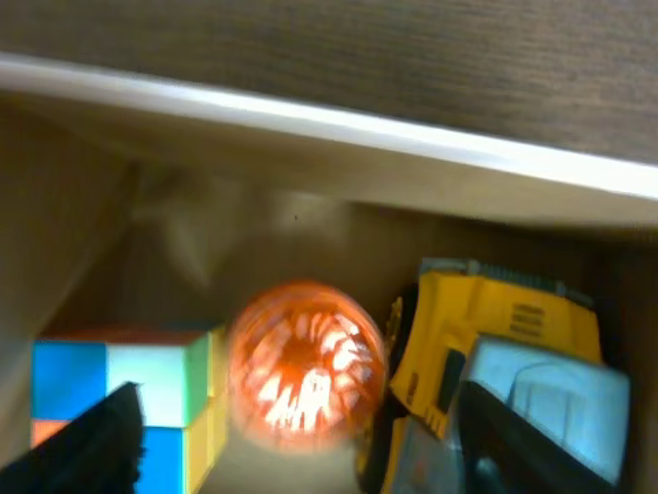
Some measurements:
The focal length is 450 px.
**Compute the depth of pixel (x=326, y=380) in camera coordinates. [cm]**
14.6 cm

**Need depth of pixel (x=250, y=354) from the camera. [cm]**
14.8 cm

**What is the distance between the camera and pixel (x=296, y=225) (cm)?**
18.0 cm

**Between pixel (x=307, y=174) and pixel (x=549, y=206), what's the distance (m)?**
0.064 m

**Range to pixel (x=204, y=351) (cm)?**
14.7 cm

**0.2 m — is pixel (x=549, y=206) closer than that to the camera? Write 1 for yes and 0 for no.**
1

